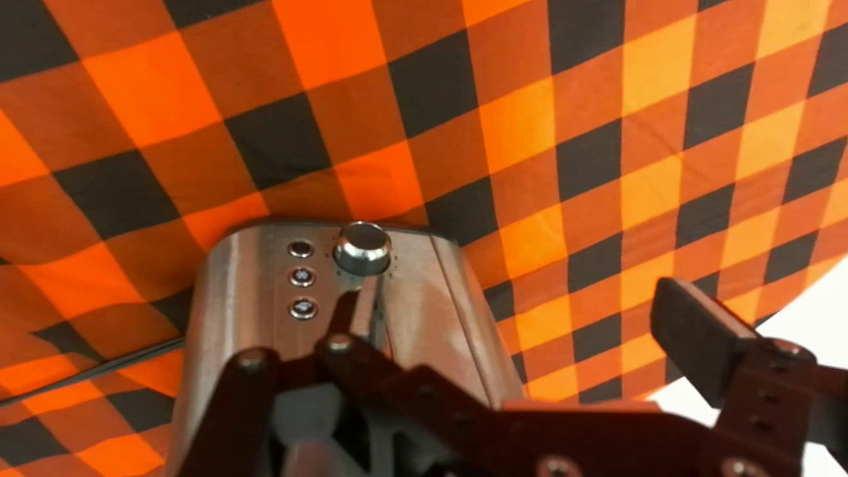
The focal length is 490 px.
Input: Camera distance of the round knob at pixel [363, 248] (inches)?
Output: 8.6 in.
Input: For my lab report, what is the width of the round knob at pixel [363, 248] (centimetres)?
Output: I'd estimate 2.6 cm.
